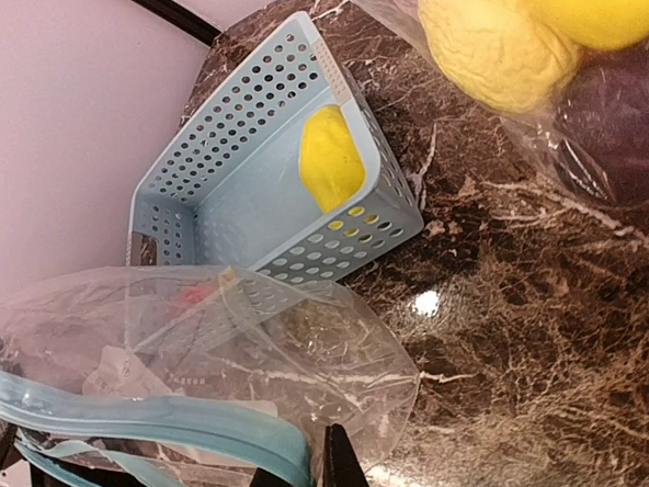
the spot at pixel (215, 229) distance from the spot at pixel (352, 255) (centimeters)	22.1
the spot at pixel (584, 151) distance from the spot at pixel (368, 206) (centimeters)	11.3
the spot at pixel (217, 101) distance from the spot at pixel (444, 406) (centimeters)	32.6
closer to camera (the spot at pixel (444, 406) vs the spot at pixel (215, 229))	spot at pixel (444, 406)
deeper object, the spot at pixel (217, 101) vs the spot at pixel (368, 206)	spot at pixel (217, 101)
the spot at pixel (584, 151) depth value (centimeters)	12.8
